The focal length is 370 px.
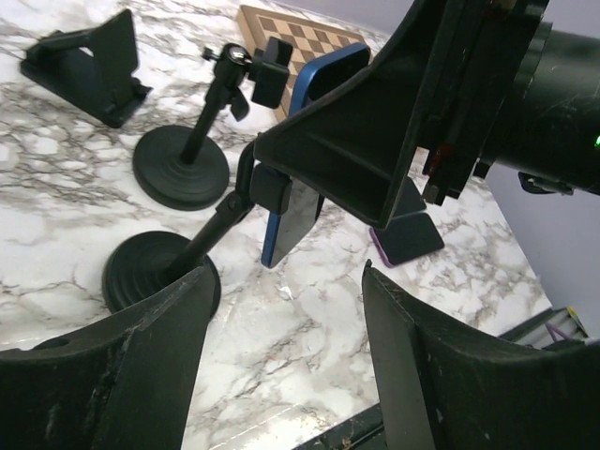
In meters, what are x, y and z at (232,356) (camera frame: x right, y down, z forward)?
(-0.073, 0.131, 0.377)

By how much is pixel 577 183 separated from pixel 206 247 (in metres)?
0.271

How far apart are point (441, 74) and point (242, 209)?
0.198 metres

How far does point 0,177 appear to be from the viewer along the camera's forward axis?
0.338m

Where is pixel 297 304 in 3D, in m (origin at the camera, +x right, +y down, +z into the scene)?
(-0.006, 0.090, 0.442)

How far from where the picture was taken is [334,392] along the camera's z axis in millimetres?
418

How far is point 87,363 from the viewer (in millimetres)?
64

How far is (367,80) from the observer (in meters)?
0.142

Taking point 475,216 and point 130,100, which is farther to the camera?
point 475,216

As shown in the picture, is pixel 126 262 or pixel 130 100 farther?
pixel 130 100

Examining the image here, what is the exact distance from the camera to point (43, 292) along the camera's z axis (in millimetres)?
318

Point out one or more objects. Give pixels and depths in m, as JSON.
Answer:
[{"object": "phone stand", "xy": [159, 272], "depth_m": 0.361}]

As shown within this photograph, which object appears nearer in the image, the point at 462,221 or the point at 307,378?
the point at 307,378

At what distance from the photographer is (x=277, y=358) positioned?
400 millimetres

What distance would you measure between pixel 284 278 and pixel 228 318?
0.288ft

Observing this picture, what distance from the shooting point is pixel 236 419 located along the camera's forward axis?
13.90 inches

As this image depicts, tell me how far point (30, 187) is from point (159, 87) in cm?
20.8

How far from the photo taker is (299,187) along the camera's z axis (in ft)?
0.731
